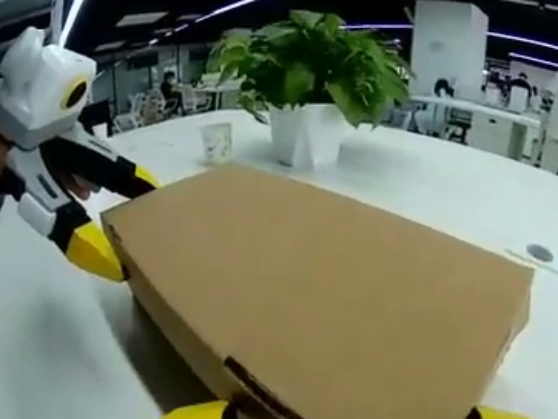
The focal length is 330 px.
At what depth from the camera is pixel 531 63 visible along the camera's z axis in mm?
4535

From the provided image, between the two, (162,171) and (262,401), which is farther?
(162,171)

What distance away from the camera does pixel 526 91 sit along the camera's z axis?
3.843 meters

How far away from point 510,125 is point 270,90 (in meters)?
2.806

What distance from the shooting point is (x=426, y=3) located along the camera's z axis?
4464 millimetres

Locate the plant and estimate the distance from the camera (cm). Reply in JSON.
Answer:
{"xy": [302, 80], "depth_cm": 47.5}

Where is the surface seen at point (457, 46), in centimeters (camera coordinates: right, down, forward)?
(277.4, -288.3, 438.7)

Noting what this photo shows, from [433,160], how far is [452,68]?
5096 mm

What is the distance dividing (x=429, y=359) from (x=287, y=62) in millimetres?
546

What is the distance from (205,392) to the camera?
0.193 metres

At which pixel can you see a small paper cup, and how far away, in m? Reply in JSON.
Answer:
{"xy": [215, 140], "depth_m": 0.674}

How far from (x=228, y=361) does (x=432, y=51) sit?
5.910 m

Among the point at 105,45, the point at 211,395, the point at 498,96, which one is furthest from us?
the point at 105,45

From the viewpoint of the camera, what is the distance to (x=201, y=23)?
6219 millimetres

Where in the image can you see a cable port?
(538, 253)

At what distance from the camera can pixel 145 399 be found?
187 mm

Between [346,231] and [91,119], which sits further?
[91,119]

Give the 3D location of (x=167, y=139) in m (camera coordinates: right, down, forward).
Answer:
(-0.386, -0.244, 1.050)

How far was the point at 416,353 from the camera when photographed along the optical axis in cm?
9.7

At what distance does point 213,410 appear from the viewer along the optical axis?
0.093 meters
